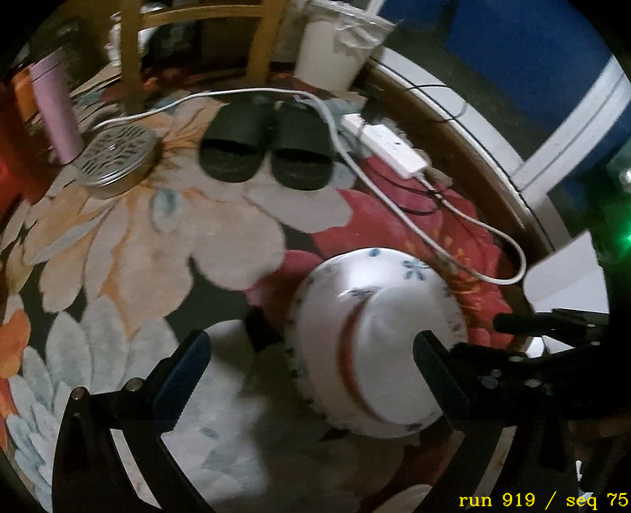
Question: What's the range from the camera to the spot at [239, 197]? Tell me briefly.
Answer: Somewhere near 29.3 cm.

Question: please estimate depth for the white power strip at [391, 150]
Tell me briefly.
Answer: I'd say 40.4 cm.

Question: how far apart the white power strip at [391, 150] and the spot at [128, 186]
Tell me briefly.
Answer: They're about 43.8 cm apart.

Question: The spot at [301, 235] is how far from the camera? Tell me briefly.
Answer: The camera is 29.3 cm from the spot at [301, 235].

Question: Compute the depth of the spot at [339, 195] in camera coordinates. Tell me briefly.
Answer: Approximately 34.2 cm.

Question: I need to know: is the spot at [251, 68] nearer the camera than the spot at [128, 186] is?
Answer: no

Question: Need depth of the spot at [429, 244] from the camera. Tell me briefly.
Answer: It's roughly 35.5 cm from the lens.

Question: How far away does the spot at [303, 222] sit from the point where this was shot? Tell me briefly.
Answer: The camera is 30.3 cm from the spot at [303, 222].

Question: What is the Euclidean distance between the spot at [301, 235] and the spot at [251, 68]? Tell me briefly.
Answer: ~41.9 cm

